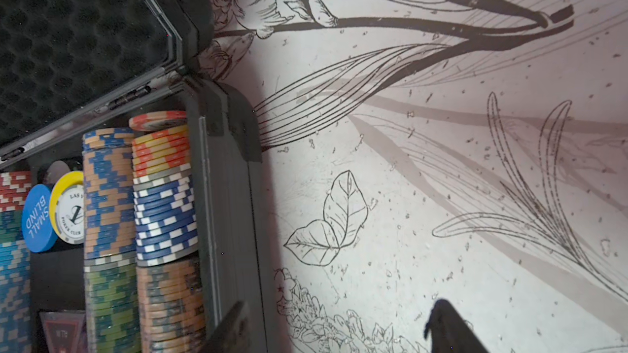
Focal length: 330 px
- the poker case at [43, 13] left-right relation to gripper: Left.
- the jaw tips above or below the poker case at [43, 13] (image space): Below.
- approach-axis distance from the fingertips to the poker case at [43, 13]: 17.9 cm.
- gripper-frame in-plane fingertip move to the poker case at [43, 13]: Left: 21.0 cm / up: 5.4 cm.
